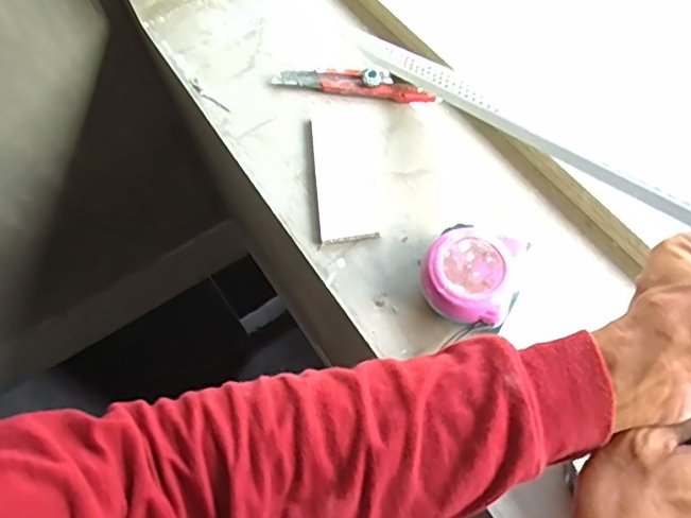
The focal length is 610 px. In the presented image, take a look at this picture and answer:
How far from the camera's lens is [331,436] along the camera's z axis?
0.925 feet

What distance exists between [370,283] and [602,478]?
0.949 ft

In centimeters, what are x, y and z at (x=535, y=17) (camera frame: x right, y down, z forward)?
(40.7, -51.7, 131.1)

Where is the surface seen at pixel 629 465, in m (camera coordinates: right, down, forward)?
(0.132, 0.096, 0.283)

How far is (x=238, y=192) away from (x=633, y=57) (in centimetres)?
93.4

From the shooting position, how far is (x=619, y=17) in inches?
53.75

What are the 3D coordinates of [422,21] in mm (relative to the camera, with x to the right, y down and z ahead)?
(150, -459, 1183)

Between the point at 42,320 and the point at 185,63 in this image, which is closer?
the point at 185,63

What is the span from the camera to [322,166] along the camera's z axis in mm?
599

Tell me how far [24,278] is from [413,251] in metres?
0.82

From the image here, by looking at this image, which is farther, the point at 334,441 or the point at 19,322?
the point at 19,322

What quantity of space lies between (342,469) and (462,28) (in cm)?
115.5

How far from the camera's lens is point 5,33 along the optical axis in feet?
2.38

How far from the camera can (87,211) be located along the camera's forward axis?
1.05 meters

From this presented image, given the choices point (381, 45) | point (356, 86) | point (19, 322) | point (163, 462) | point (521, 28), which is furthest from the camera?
point (521, 28)

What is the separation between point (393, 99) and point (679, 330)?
1.401 ft

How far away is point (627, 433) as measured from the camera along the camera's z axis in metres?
0.30

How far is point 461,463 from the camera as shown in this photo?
0.28m

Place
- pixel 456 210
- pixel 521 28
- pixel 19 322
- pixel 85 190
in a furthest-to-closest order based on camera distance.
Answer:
pixel 521 28 → pixel 19 322 → pixel 85 190 → pixel 456 210

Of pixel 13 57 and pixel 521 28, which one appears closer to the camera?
pixel 13 57

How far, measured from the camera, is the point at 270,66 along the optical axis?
2.274ft

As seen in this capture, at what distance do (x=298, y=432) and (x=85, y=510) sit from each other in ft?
0.30

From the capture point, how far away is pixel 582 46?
1.38 m
